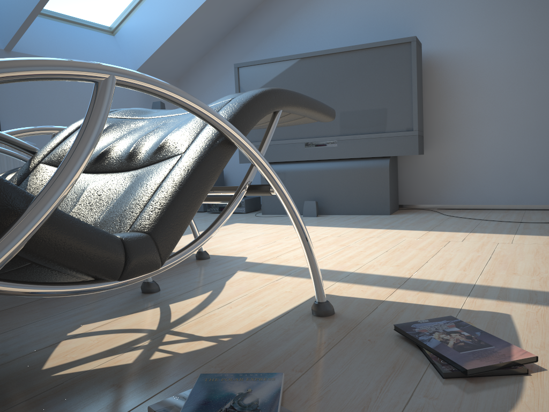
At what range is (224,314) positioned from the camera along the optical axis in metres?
1.58

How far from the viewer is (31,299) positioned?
1895 mm

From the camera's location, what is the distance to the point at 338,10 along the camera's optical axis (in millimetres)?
4539

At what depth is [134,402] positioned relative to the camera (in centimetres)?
102

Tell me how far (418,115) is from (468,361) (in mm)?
3133

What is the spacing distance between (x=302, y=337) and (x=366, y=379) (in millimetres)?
299

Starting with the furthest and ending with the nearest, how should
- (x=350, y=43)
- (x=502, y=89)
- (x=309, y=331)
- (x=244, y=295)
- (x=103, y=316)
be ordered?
(x=350, y=43) → (x=502, y=89) → (x=244, y=295) → (x=103, y=316) → (x=309, y=331)

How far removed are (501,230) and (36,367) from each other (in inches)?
106

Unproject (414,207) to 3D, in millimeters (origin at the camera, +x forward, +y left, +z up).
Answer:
(4374, -1285, -17)

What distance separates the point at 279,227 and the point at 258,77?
163 cm

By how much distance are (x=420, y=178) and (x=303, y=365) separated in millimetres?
3459

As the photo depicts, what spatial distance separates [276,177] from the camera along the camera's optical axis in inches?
49.0

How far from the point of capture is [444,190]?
4220 millimetres

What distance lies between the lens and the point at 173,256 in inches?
39.9

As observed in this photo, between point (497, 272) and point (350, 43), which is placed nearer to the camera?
point (497, 272)

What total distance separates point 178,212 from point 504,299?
1177 millimetres

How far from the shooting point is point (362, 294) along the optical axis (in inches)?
68.0

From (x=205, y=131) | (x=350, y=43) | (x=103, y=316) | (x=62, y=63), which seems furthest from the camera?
(x=350, y=43)

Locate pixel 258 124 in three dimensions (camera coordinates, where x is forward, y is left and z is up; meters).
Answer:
(1.68, 0.06, 0.29)

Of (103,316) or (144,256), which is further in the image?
(103,316)

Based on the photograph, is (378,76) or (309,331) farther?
(378,76)

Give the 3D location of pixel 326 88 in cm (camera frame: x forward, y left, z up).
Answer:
(419, -46, 104)

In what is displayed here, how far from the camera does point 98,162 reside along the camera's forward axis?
1301 mm
